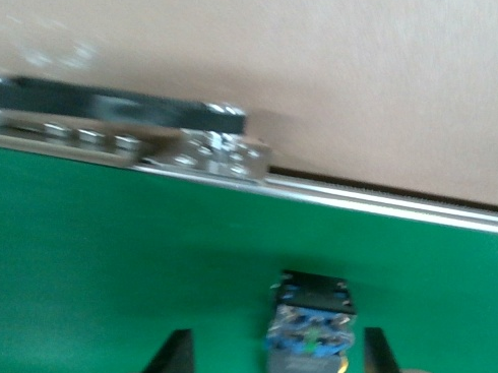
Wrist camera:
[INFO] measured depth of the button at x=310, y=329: 17 cm.
